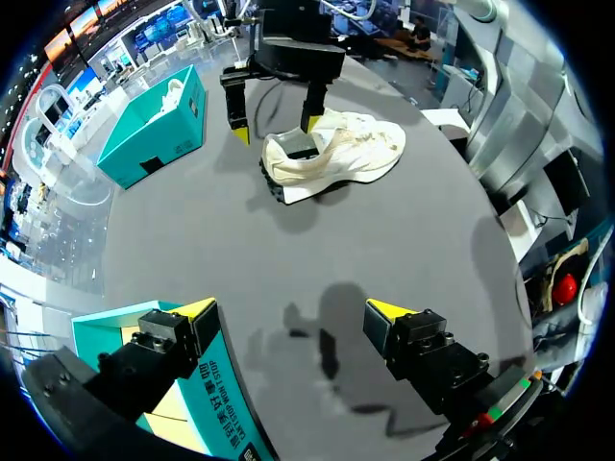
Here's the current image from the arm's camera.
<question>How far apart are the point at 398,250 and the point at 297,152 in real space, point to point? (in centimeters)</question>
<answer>24.3 cm</answer>
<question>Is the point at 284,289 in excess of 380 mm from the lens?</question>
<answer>No</answer>
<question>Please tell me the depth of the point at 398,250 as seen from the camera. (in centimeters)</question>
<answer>30.6 cm</answer>
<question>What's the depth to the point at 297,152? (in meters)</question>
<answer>0.348 m</answer>
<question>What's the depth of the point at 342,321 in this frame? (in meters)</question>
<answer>0.275 m</answer>
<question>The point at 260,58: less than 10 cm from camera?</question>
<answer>No</answer>
